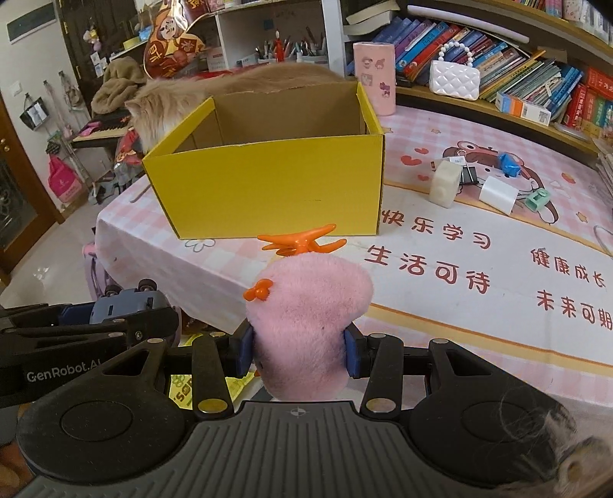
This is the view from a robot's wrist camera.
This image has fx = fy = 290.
Question: I'd like the distance from the camera to the point at column 338, row 37.
Answer: 21.2 in

Question: If you measured straight from the point at column 232, row 272 to the point at column 59, row 344 with a ruler, what would you get?
Answer: 8.4 in

Question: Compare the depth of the point at column 95, row 86 and the point at column 232, row 272. Which is farther?
Answer: The point at column 95, row 86

Question: Say the depth of the point at column 59, row 344.
Answer: 3.2 in

Question: Depth check: is the point at column 472, row 38 in front of the point at column 404, row 313 from the camera's point of view? Write 1 for yes and 0 for no.
Answer: 0

Question: distance from camera to the point at column 377, row 276?
Answer: 10.5 in

Question: Estimate the real-world distance between the point at column 95, row 86 and the point at column 404, row 313.
Answer: 97.9 in

